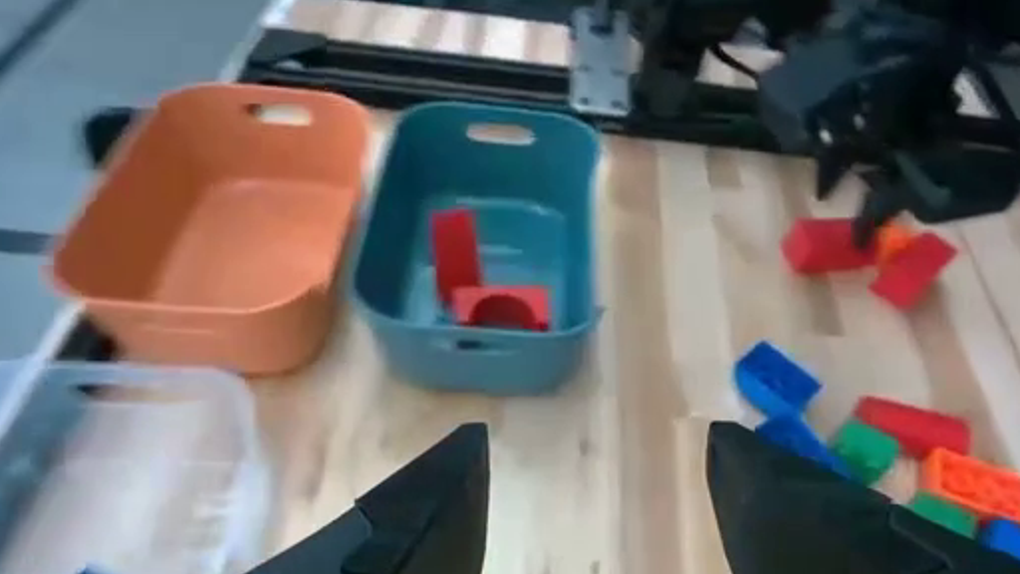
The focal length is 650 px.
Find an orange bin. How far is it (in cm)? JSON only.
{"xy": [198, 254], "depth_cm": 45.5}
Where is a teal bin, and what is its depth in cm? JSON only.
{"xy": [499, 160], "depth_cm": 49.1}
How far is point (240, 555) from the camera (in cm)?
33.1
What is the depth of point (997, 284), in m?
0.513
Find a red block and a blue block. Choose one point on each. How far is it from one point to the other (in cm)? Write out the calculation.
Red block: pixel (927, 429), depth ≈ 39.4 cm
Blue block: pixel (777, 385), depth ≈ 40.9 cm
Gap in the image plane ≈ 9.1 cm
Depth gap = 40.9 - 39.4 = 1.5 cm
Straight-line distance = √(gap in the image plane² + depth gap²) = √(9.1² + 1.5²) = 9.2 cm
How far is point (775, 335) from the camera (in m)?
0.461
